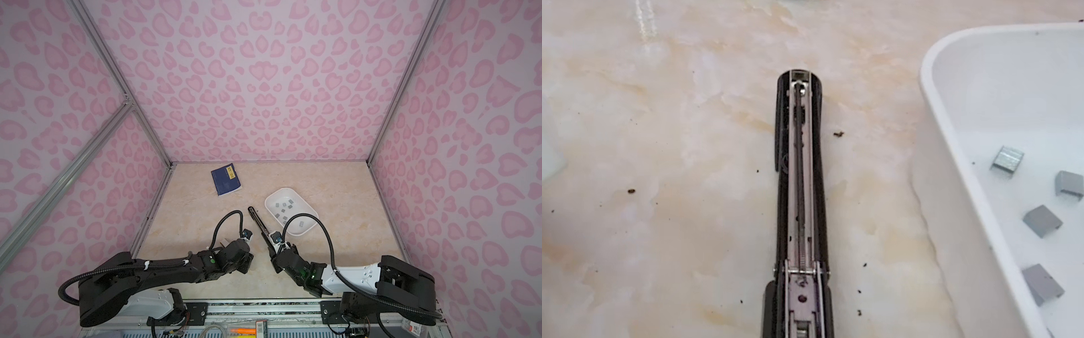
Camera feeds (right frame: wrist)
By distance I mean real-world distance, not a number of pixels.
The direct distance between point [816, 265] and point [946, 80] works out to 12.6 cm.
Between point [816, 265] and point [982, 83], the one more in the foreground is point [816, 265].
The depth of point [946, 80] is 26.2 cm.
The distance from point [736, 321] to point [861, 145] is 13.9 cm.
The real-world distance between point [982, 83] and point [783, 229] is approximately 14.4 cm.
